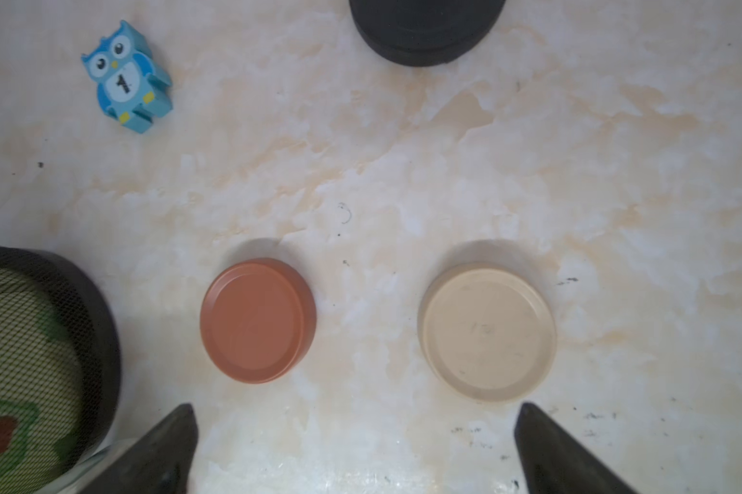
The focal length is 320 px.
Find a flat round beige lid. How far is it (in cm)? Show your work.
Location: (486, 332)
Endpoints: (457, 390), (516, 274)
Size in the image = sqrt((516 - 457)^2 + (390 - 274)^2) = 130 px
Real size: about 7.9 cm
Distance from the camera = focal length * real size / size in the image = 320 * 7.9 / 130 = 19.4 cm
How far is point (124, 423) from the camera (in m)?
0.262
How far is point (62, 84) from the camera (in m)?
0.279
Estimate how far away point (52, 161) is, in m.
0.279
